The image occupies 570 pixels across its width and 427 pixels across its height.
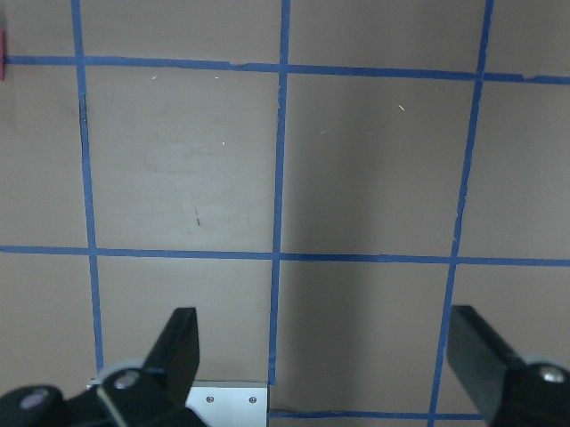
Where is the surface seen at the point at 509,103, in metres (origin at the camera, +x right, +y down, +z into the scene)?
(0.280, -0.141, 0.519)

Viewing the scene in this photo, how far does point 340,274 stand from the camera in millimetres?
550

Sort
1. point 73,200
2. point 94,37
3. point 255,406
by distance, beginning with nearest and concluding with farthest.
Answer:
point 94,37
point 73,200
point 255,406

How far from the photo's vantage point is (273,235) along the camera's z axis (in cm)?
53.9

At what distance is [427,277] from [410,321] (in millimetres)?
67

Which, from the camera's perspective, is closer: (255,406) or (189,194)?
(189,194)

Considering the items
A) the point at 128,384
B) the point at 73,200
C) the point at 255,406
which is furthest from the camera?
the point at 255,406

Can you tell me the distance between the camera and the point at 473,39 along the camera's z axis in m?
0.504

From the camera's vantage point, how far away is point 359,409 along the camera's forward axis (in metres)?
0.588

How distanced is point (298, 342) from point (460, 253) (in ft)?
0.812

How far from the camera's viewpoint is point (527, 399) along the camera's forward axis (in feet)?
0.313

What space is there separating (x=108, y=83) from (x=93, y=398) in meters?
0.480

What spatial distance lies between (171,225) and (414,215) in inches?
12.43

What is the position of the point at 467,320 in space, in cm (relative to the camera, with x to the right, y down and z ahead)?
(5.5, 3.2, 12.7)

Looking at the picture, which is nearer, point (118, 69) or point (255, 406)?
point (118, 69)

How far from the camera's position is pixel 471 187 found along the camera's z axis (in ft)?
1.756

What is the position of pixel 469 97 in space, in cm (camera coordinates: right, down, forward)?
(22.8, -14.7, 51.6)

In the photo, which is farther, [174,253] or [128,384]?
[174,253]

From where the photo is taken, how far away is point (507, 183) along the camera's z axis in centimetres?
53.6

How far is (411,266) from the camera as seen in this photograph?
551 mm

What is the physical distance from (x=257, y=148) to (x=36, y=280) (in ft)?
1.110

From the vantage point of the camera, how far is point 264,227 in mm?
536

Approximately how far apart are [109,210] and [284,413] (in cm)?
36.9
